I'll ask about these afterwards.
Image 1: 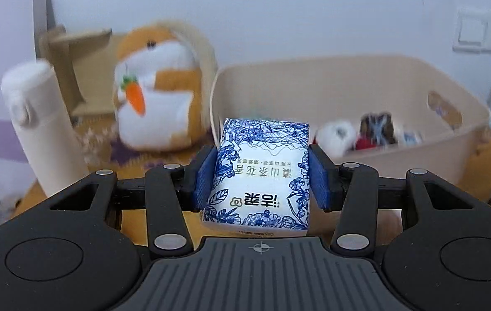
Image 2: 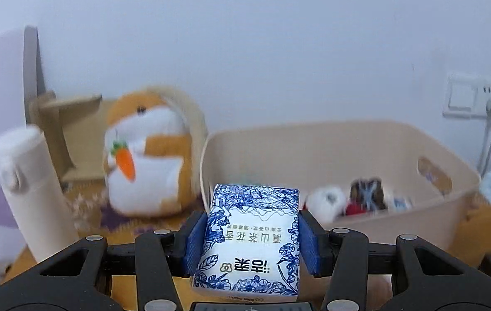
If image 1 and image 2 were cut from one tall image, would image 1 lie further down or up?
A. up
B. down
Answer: B.
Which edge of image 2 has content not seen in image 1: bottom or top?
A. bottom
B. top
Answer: B.
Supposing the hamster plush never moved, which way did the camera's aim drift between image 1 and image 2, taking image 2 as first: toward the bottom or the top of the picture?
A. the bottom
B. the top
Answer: A.
